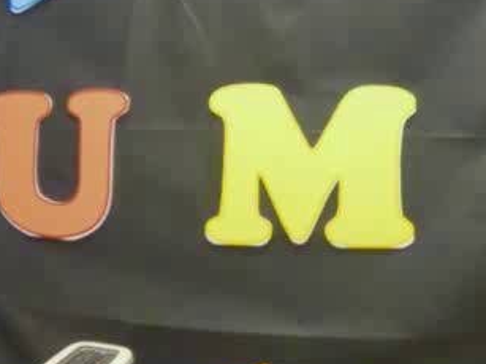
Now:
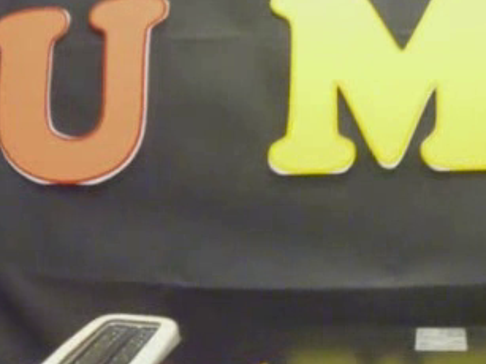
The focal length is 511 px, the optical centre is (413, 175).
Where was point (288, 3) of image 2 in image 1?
[222, 105]
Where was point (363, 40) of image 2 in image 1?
[281, 138]
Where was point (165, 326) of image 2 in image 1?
[123, 354]
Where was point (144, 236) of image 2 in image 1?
[112, 284]
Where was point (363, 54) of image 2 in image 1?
[280, 150]
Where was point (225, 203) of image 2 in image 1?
[173, 262]
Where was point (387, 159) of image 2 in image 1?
[297, 236]
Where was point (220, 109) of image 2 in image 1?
[169, 189]
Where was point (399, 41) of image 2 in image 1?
[310, 140]
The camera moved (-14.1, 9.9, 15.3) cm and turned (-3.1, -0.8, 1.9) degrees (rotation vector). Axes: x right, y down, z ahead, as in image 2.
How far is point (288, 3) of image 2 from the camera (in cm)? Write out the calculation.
In image 1: (222, 105)
Lens distortion: too large to triangulate
Depth: about 65.6 cm
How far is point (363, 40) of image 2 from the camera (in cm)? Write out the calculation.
In image 1: (281, 138)
Lens distortion: too large to triangulate
Depth: about 66.8 cm
